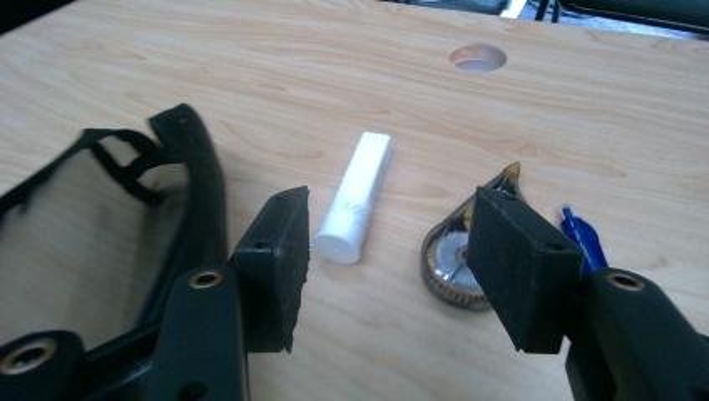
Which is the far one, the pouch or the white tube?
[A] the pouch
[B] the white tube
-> A
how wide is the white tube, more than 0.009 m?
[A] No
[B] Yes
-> B
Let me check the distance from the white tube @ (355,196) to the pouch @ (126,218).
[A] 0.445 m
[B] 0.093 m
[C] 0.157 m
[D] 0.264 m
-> C
